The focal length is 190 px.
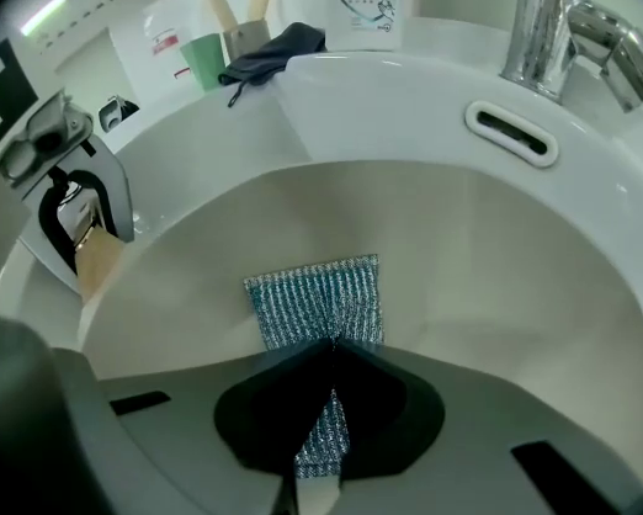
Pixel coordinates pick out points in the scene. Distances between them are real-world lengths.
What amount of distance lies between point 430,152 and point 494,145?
0.041m

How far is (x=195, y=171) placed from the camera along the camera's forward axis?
0.214 metres

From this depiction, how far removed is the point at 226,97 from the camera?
0.617ft

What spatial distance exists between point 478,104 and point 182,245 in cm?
18.1

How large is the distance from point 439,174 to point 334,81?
12.7 centimetres

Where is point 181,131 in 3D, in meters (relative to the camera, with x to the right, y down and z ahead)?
(-0.187, -0.162, 0.186)

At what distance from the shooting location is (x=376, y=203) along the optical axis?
0.103 m

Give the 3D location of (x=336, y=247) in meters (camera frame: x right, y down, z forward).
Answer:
(0.010, -0.007, 0.123)

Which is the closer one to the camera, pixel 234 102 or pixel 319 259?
pixel 319 259

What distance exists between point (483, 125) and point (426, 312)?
121 millimetres

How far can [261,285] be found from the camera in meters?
0.123

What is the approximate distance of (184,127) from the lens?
0.608ft

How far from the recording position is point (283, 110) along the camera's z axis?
7.84 inches

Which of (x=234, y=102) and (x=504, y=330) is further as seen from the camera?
(x=234, y=102)

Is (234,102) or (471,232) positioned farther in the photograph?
(234,102)

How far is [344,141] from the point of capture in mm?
155

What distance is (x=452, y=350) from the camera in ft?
0.324
